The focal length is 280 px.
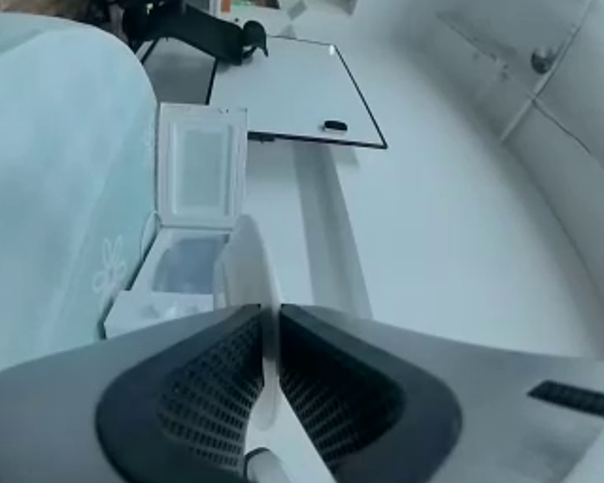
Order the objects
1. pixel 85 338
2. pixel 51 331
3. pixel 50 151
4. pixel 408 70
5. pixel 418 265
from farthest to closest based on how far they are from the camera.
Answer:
pixel 408 70
pixel 418 265
pixel 85 338
pixel 51 331
pixel 50 151

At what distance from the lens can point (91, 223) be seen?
0.386 metres

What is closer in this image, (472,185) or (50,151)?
(50,151)

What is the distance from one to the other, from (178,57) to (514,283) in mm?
2539

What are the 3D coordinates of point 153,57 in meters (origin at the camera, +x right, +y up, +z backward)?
(-1.084, 1.303, -1.613)

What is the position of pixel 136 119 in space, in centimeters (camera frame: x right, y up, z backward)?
(-36.6, 25.5, -52.5)

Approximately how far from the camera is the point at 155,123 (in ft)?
2.195

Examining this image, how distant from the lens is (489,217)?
4.942 ft

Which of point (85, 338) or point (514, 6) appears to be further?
point (514, 6)

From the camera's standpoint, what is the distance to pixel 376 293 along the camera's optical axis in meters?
1.116

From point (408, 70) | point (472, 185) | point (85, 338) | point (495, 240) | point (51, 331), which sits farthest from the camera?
point (408, 70)

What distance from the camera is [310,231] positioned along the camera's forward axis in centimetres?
138.0

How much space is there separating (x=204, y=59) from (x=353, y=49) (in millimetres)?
1488

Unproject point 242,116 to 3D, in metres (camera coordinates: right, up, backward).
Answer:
(-0.163, 0.343, -0.720)

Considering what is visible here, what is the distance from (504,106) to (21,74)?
111.27 inches

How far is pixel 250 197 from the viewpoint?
1391 millimetres

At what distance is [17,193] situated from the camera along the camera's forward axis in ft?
0.674

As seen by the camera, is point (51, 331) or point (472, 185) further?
point (472, 185)

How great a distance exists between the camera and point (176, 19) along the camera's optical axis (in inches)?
44.61

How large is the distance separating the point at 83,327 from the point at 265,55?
5.659 ft

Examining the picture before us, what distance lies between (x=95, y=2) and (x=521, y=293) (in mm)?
2726

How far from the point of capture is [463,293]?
1.208m

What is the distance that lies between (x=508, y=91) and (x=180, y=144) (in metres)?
2.547
